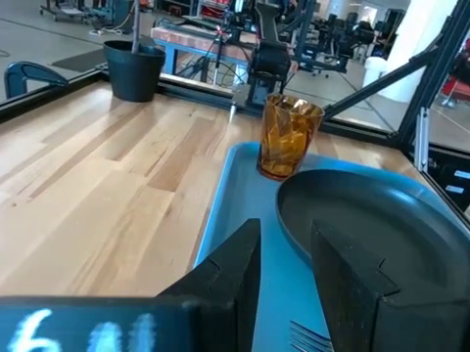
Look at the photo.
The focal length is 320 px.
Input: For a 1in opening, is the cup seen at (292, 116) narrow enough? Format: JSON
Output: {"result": false}
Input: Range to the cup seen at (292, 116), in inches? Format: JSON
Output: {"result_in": 17.6}
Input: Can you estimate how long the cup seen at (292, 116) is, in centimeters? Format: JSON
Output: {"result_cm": 13.1}
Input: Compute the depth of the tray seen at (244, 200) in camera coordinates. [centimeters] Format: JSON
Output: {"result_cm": 42.7}
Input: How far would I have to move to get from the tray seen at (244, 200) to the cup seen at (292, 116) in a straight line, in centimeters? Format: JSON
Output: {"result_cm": 13.6}
